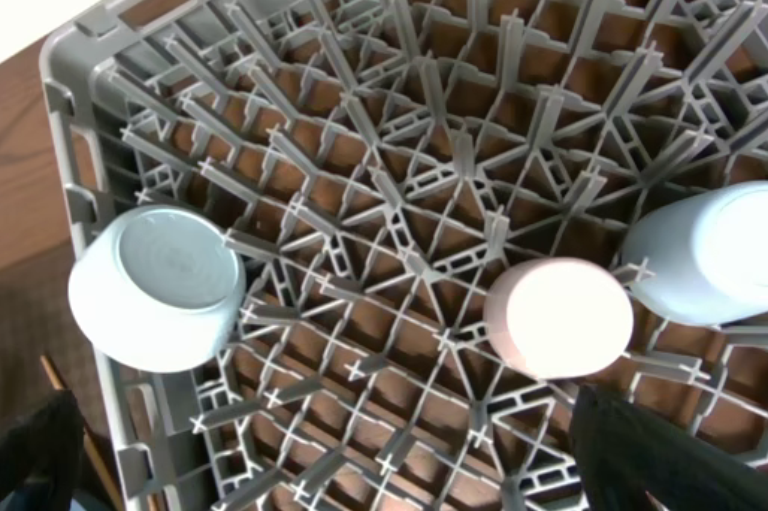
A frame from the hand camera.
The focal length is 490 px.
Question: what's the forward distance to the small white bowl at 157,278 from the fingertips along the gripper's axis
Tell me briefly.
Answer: Still 19.1 centimetres.

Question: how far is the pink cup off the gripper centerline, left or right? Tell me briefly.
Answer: 11.3 centimetres to the right, roughly.

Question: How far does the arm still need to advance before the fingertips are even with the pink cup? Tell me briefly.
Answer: That'd be 13.5 centimetres.

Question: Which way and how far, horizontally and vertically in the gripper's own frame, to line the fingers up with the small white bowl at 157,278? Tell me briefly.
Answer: Go 10.7 centimetres to the left and 6.8 centimetres down.

